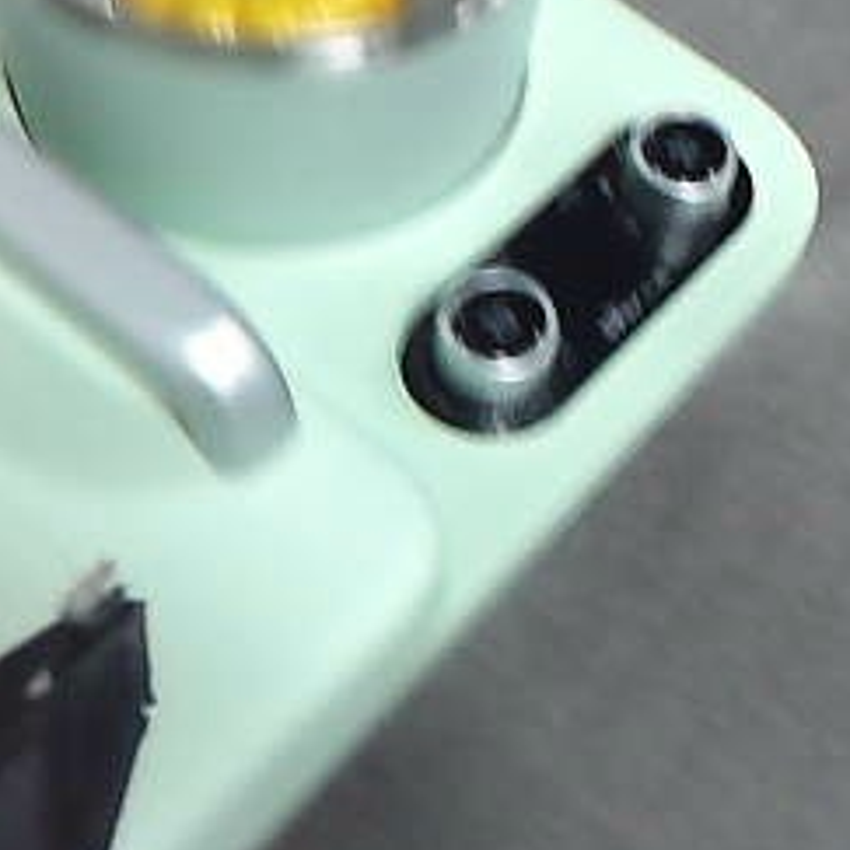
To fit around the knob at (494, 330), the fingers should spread 0.03 meters.
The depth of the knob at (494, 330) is 0.43 meters.
